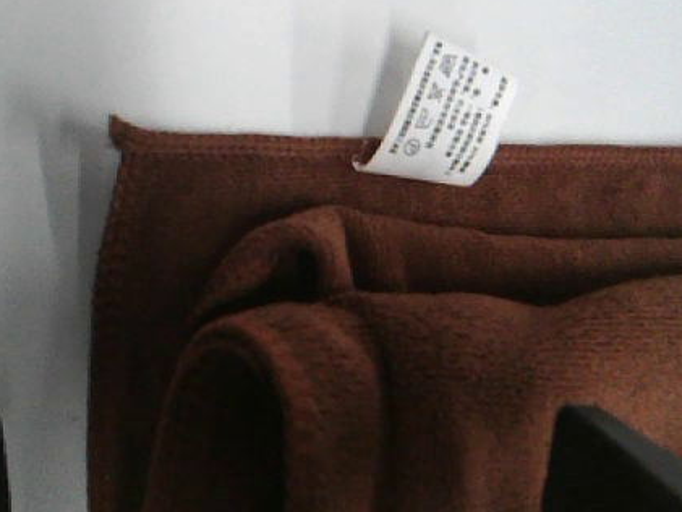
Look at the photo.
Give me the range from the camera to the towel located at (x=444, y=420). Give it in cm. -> Around 13 centimetres.
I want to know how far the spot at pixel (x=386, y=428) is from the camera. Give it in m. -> About 0.12 metres.
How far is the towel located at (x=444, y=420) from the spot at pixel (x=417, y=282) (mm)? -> About 41 millimetres, straight-line.
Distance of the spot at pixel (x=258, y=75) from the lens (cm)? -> Close to 16 centimetres.
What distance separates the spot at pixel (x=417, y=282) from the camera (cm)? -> About 16 centimetres.
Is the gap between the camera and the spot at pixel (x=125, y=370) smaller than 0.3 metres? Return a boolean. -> True
